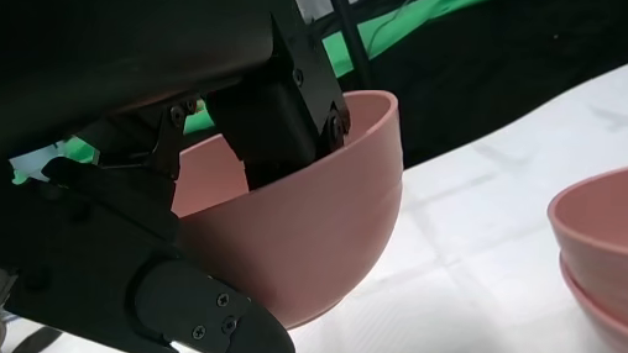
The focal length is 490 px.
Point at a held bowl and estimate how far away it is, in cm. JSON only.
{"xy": [307, 220], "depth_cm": 12.6}
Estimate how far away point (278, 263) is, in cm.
13.0
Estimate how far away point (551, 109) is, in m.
0.464
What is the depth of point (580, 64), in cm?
72.9
